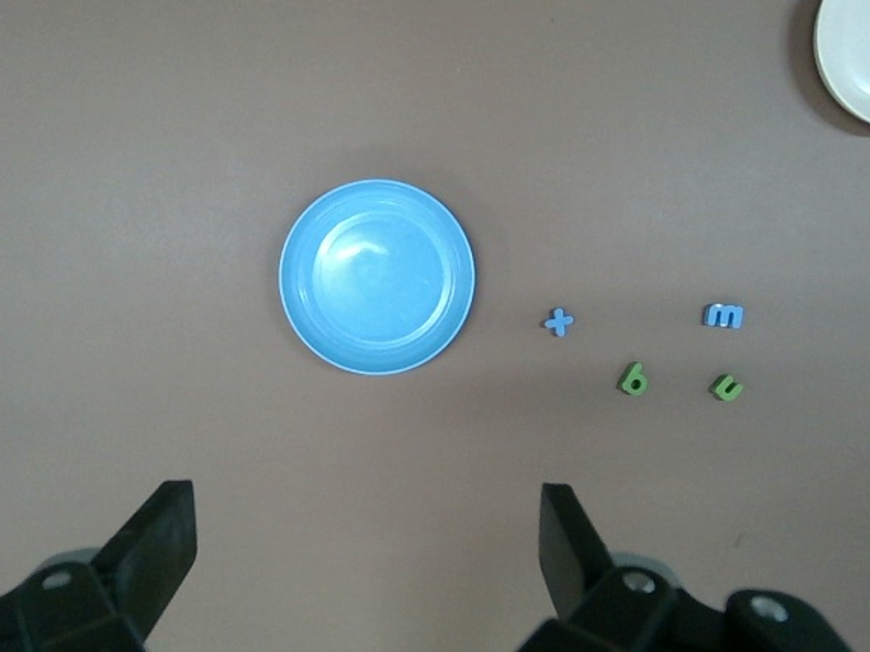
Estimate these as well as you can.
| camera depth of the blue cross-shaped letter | 625 millimeters |
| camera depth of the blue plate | 618 millimeters |
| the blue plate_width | 198 millimeters |
